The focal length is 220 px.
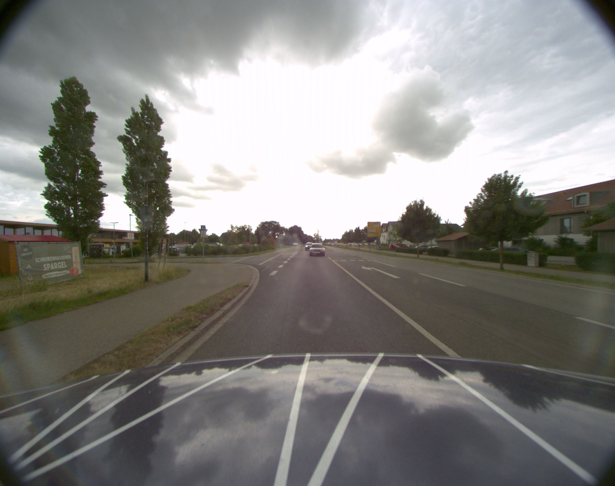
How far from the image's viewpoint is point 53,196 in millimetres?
19402

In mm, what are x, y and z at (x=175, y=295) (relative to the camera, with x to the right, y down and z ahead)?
(-4461, 1655, 7221)

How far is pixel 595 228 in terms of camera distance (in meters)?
14.9

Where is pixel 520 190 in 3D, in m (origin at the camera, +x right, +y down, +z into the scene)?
(14.19, -3.69, 14.50)

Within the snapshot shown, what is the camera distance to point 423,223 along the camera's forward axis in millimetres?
25099

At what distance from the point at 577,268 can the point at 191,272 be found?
26745 millimetres

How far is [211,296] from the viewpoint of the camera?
22.6 feet

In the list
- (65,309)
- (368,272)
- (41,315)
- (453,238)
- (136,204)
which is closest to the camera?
(41,315)

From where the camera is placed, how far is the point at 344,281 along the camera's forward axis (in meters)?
8.84

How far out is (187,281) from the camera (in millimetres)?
9889

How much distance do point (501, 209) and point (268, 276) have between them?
587 inches

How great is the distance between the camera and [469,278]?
9.03m

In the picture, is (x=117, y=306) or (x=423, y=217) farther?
(x=423, y=217)

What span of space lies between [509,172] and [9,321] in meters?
23.7

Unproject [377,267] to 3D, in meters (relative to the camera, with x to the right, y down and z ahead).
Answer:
(4.18, 1.35, 13.13)

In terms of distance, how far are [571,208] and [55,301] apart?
157 feet

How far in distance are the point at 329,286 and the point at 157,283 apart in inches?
278

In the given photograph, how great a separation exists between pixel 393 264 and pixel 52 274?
18.0 meters

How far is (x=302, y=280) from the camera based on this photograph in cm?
969

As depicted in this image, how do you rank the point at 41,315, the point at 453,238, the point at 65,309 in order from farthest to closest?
the point at 453,238 > the point at 65,309 > the point at 41,315

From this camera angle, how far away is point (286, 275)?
11076mm
